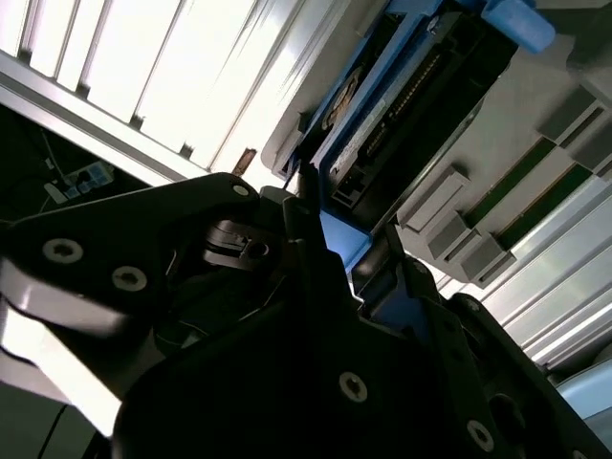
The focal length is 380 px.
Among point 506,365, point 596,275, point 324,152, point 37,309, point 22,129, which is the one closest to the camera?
point 37,309

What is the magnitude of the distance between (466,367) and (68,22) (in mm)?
292

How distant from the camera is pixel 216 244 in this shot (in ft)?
0.339

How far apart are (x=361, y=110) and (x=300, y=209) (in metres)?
0.055

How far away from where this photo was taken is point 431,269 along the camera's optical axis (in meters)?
0.324

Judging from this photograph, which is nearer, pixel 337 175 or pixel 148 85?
pixel 337 175

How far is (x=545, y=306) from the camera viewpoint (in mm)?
340

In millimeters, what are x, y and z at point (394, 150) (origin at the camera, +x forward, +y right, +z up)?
(117, 28, 24)

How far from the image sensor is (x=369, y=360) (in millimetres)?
71

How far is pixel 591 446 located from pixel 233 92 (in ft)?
0.821

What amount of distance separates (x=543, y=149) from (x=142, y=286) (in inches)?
11.02

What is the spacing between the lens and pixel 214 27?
0.778 ft

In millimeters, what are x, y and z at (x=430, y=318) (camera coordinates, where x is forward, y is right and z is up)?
(91, 30, -22)

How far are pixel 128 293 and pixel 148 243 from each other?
0.014 meters

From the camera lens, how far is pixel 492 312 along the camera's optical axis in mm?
345

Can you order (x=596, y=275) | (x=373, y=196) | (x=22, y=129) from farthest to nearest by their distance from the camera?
(x=22, y=129), (x=596, y=275), (x=373, y=196)

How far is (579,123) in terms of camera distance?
0.231 m

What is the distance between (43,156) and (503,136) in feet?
4.284

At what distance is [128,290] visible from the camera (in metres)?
0.065

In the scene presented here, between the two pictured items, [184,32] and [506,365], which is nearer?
[506,365]

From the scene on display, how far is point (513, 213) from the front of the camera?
0.283 meters

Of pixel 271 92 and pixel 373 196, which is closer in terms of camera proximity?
pixel 373 196

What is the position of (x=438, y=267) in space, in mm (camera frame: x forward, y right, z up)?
(310, 110, -33)
